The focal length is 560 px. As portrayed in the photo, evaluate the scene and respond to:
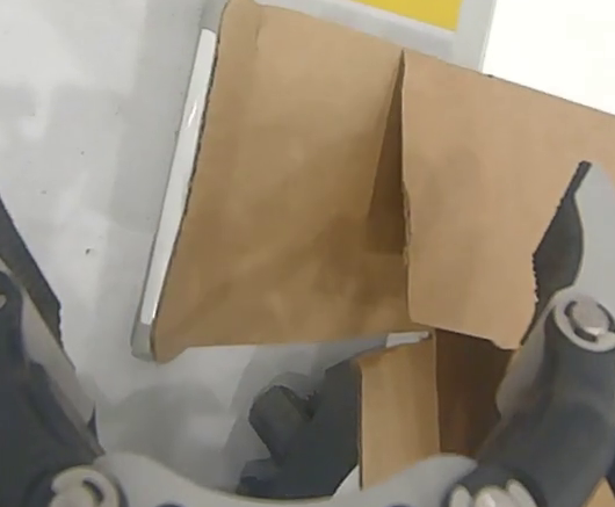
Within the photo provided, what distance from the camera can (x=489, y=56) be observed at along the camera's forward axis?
0.15m

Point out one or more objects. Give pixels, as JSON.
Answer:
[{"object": "carton", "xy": [303, 190]}]

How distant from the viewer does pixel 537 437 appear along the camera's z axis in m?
0.08

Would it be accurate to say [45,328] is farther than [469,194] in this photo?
No

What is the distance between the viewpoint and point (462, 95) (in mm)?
157

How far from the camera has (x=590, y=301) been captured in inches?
3.60

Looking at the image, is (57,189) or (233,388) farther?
(233,388)

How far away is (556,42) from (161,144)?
2.043ft

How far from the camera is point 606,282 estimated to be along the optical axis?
0.321 ft

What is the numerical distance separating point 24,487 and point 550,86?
16.7 centimetres

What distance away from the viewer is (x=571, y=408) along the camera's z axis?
0.08 meters

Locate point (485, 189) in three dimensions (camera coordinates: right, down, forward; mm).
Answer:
(53, -19, 166)

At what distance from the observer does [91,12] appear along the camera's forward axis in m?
0.63

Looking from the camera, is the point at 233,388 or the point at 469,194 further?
the point at 233,388

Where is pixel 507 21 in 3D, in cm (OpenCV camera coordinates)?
(5.9, -6.7, 15.3)

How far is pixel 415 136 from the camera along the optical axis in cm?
15.6

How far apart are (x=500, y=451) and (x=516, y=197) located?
0.366 ft
